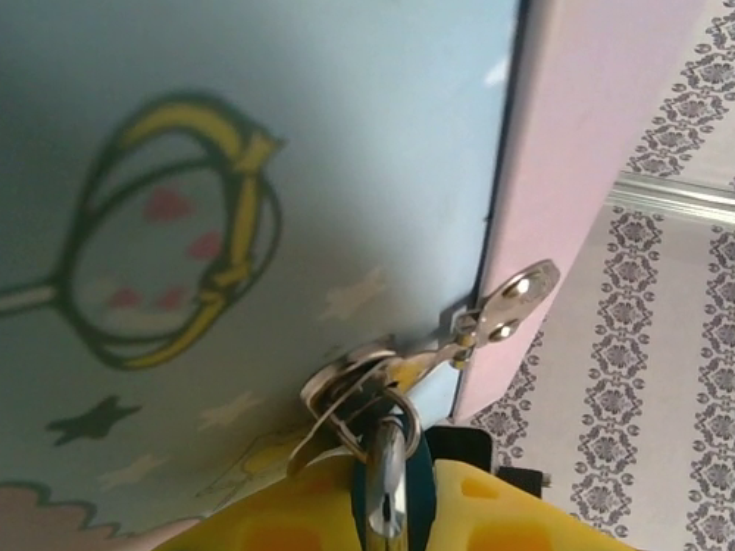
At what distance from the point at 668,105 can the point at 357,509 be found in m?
0.71

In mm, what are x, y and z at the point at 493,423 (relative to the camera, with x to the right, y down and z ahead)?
(158, 187, 718)

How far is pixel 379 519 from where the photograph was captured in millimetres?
67

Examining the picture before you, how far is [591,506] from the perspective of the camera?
0.67m

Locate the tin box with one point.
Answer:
(224, 147)

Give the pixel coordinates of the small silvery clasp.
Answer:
[366,384]

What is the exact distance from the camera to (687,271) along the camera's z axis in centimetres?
75.9

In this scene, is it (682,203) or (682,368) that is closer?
(682,368)

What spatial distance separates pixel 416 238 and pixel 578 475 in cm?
70.4

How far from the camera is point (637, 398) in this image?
2.329ft

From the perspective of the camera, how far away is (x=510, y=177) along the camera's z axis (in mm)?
77

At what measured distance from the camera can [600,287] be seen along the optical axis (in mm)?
766

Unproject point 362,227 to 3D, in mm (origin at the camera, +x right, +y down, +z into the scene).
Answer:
(-1, -6, 68)

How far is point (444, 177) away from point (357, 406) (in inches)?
1.61

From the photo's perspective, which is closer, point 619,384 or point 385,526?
point 385,526

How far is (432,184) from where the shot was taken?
69mm

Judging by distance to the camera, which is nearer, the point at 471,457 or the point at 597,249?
the point at 471,457

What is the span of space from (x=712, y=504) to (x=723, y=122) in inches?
17.68

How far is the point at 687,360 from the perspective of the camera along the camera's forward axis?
719mm

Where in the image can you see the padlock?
(366,498)
